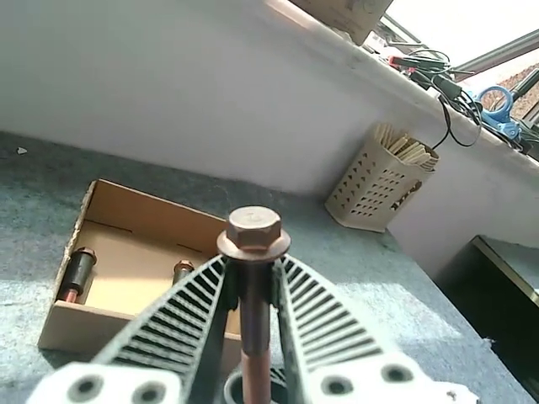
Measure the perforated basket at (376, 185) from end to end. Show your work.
Actual span ≈ 15.4 cm
Edges: (352, 227), (398, 159)
Apparent span = √((398 − 352)² + (227 − 159)²) = 82 px
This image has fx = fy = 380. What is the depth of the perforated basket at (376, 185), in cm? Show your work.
Depth = focal length × actual span ÷ apparent span = 380 × 15.4 ÷ 82 = 71.4 cm
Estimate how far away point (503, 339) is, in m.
1.258
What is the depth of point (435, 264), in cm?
115.1
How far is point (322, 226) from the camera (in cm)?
65.8
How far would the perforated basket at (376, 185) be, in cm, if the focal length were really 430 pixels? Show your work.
Depth = focal length × actual span ÷ apparent span = 430 × 15.4 ÷ 82 = 80.8 cm
